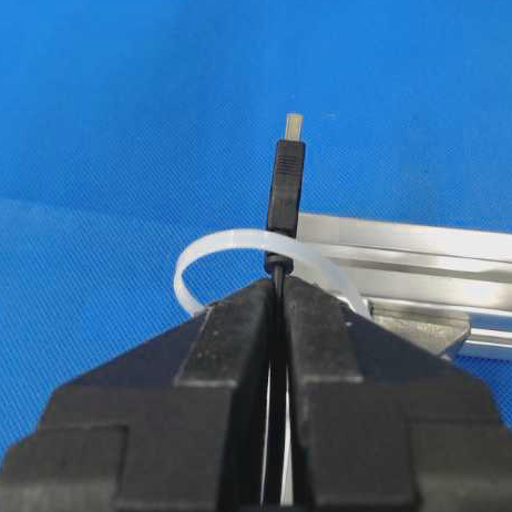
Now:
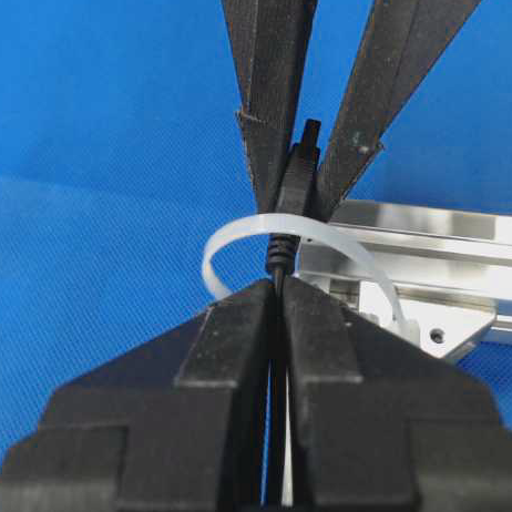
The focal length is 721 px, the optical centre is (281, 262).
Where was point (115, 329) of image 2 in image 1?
[94, 346]
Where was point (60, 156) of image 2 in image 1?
[41, 176]
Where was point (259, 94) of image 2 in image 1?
moved
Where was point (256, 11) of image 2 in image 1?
moved
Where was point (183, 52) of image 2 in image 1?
[164, 72]
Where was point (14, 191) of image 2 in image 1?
out of view
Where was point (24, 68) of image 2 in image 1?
[8, 89]
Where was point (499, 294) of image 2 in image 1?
[471, 307]
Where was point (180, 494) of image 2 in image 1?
on the gripper
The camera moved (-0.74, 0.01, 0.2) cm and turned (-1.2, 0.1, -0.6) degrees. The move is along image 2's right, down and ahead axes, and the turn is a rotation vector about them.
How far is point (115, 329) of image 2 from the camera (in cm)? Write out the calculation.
In image 1: (94, 346)
Lens distortion: small
With the camera's turn undone = (94, 346) rotated by (1.2, -0.1, 0.6) degrees = (92, 329)
Parallax in x = 92 - 115 = -23 px
Pixels from centre = 92 - 281 = -189 px
Depth = (focal length * move right - pixels from centre * move ahead) / parallax = (721 * (-0.74) - (-189) * 0.2) / (-23) = (-533.54 - (-37.8)) / (-23) = -495.74 / (-23) = 21.6 cm
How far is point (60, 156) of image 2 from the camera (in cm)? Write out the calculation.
In image 1: (41, 176)
Lens distortion: small
With the camera's turn undone = (41, 176) rotated by (1.2, -0.1, 0.6) degrees = (40, 158)
Parallax in x = 40 - 60 = -20 px
Pixels from centre = 40 - 281 = -241 px
Depth = (focal length * move right - pixels from centre * move ahead) / parallax = (721 * (-0.74) - (-241) * 0.2) / (-20) = (-533.54 - (-48.2)) / (-20) = -485.34 / (-20) = 24.3 cm
